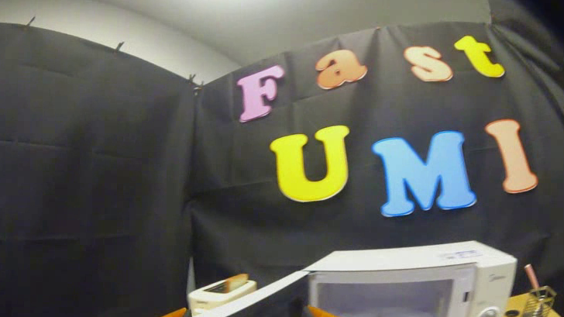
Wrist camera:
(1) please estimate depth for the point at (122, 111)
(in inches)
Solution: The point at (122, 111) lies at roughly 37.1 in from the camera.
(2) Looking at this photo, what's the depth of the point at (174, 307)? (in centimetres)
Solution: Measured from the camera, the point at (174, 307) is 86.0 cm away.
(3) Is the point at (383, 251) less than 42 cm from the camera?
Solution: No
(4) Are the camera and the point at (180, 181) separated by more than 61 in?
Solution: No
